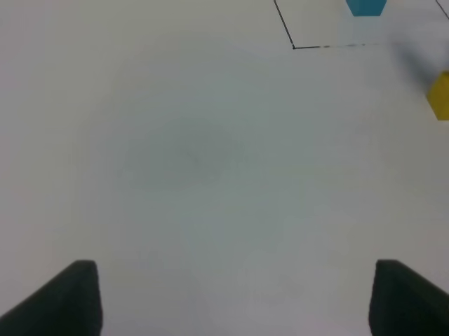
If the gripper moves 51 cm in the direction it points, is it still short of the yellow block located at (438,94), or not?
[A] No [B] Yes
[A] No

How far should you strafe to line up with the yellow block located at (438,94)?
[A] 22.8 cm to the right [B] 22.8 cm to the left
[A] 22.8 cm to the right

